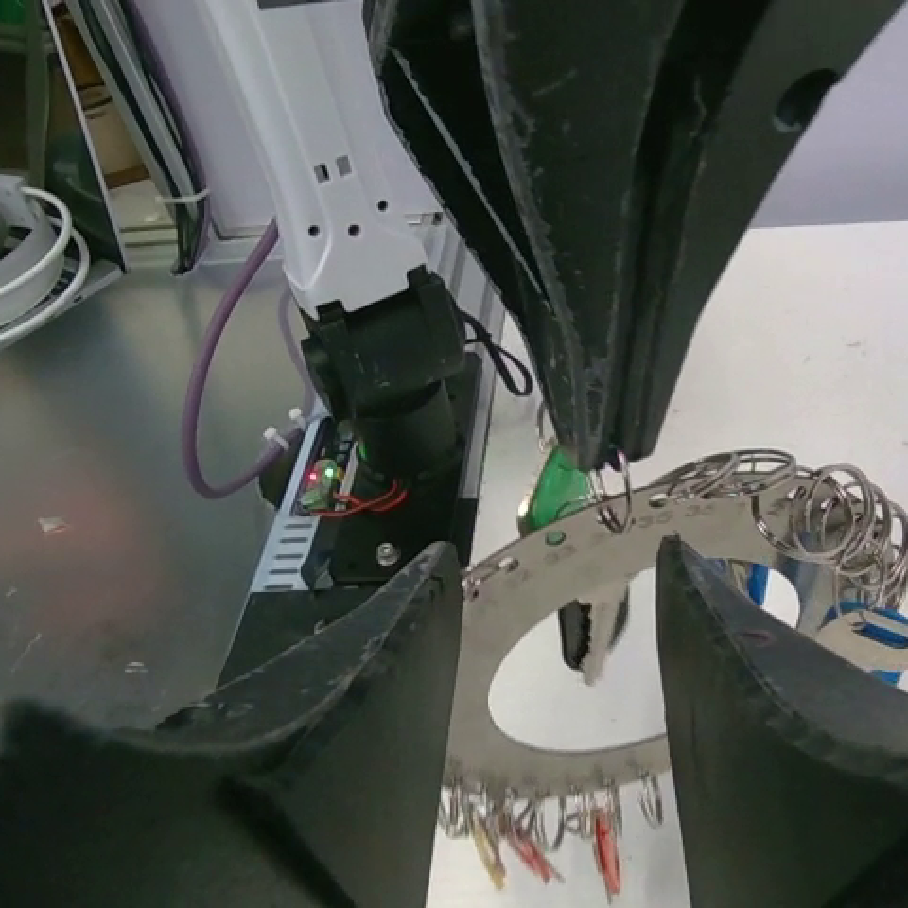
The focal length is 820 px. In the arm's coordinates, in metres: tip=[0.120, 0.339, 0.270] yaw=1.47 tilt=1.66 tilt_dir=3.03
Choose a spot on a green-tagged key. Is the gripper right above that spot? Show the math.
Green-tagged key: pixel (594, 615)
Spot straight below the gripper: (558, 558)
Gap right in the picture ≈ 0.004 m
Gap up in the picture ≈ 0.011 m (as if seen from straight overhead; perspective puts the point's pixel below the landing spot)
Picture right, in the arm's axes = (cos(yaw), sin(yaw)) = (cos(1.47), sin(1.47)) = (0.101, 0.995)
Picture up, in the arm's axes = (-sin(yaw), cos(yaw)) = (-0.995, 0.101)
Move = gap right × picture right + gap up × picture up = 0.004 × (0.101, 0.995) + 0.011 × (-0.995, 0.101) = (-0.011, 0.005) m
Target = tip + move = (0.120, 0.339) + (-0.011, 0.005) = (0.109, 0.344) m
Distance to move = √((-0.011)² + 0.005²) = 0.012 m
Lined up (within 0.02 m)? 0.012 < 0.02, so yes
